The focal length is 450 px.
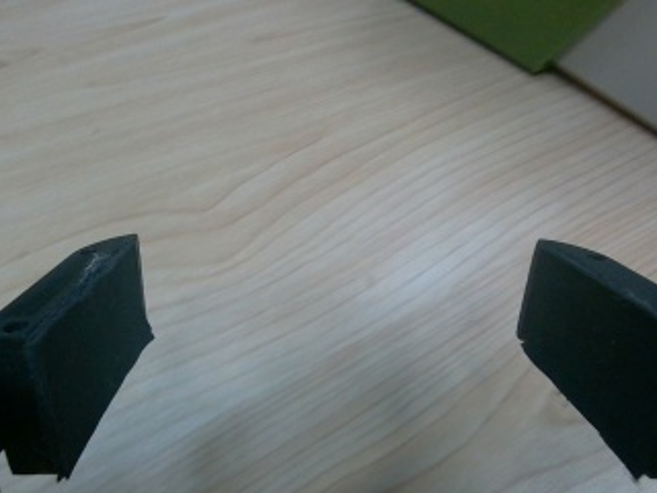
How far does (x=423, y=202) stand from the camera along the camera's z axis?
0.172 meters

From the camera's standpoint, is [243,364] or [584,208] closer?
[243,364]

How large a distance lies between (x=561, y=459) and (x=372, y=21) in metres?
0.233

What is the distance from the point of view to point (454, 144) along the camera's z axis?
0.193 m

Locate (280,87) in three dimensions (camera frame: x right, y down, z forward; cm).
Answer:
(-2.4, -7.8, 21.6)

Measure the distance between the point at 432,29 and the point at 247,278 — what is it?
0.188m

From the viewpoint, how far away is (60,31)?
0.245 metres

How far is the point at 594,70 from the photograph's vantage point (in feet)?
0.675

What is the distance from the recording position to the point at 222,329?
136 mm

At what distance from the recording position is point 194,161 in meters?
0.182

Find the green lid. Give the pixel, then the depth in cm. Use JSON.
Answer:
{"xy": [522, 27], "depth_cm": 21.7}

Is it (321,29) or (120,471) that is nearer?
(120,471)

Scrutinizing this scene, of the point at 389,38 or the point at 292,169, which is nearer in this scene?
the point at 292,169

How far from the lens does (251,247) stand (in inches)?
6.14

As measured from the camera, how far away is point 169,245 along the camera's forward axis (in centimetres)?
15.5

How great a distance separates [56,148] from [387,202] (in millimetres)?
143

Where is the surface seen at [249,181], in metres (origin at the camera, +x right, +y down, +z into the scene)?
(-0.032, -0.026, 0.176)

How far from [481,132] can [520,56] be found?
2.26 inches
